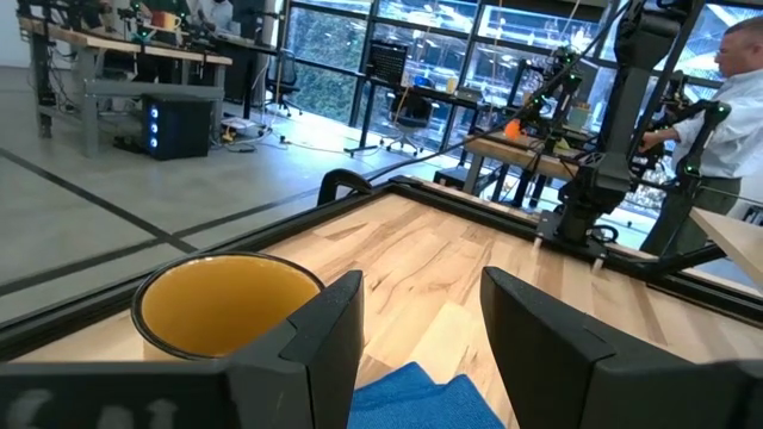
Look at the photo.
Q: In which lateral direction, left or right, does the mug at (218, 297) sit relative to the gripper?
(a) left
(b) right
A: a
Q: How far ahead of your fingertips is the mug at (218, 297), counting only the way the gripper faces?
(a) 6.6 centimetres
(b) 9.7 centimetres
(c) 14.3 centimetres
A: c
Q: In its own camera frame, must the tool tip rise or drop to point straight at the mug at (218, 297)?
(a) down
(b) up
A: a
